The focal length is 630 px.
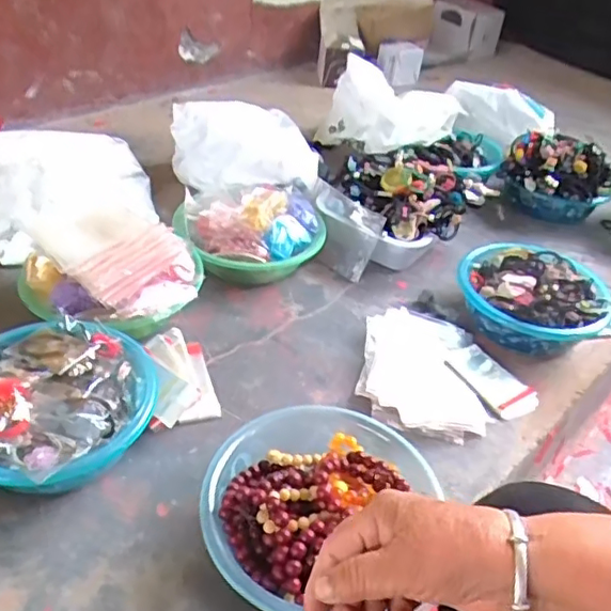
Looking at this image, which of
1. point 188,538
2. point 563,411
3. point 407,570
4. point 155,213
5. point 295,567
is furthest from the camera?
point 155,213

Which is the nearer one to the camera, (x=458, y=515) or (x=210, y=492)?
(x=458, y=515)

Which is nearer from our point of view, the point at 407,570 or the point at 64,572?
the point at 407,570

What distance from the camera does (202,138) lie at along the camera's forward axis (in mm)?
1172

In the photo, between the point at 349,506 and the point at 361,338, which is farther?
the point at 361,338

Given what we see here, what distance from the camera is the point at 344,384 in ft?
2.753

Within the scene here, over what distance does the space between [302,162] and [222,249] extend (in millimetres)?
328

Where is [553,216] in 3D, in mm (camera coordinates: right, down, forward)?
(484, -174, 1221)

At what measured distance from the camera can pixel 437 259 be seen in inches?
44.59

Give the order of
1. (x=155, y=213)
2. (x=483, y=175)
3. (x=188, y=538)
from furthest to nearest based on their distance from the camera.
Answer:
(x=483, y=175), (x=155, y=213), (x=188, y=538)

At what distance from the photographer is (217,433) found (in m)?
0.748

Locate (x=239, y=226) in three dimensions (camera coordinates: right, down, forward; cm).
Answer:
(-10.2, -12.2, 97.1)

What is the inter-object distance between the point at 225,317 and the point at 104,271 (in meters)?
0.214

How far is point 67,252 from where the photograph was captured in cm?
93.9

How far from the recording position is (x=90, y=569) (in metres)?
0.609

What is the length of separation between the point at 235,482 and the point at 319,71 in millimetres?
1593

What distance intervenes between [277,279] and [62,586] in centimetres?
53.0

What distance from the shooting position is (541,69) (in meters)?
2.162

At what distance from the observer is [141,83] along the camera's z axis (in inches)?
63.34

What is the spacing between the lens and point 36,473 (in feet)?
1.941

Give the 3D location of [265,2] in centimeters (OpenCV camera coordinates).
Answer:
(-11.9, -89.9, 185.6)

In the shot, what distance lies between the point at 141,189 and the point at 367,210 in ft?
1.478

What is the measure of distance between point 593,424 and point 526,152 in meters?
0.528
